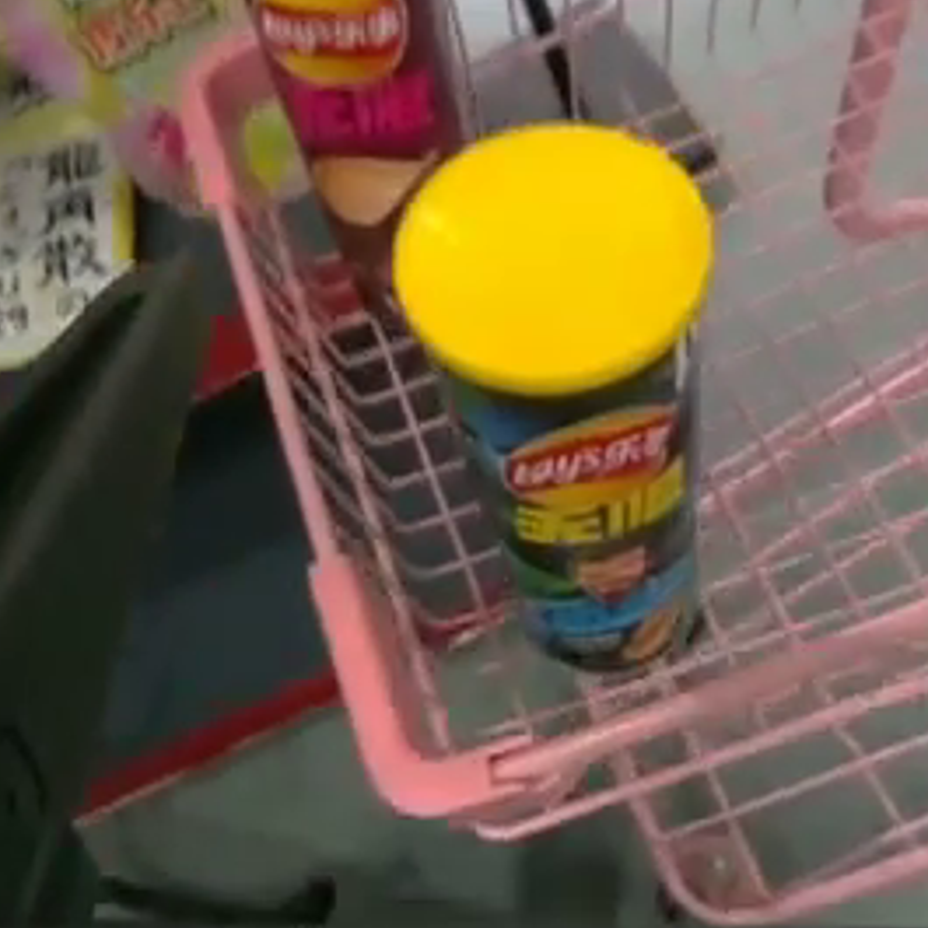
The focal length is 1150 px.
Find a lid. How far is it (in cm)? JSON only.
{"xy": [555, 229], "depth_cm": 24.0}
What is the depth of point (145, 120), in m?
0.636
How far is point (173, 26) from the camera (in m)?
0.601
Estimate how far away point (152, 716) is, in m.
0.990
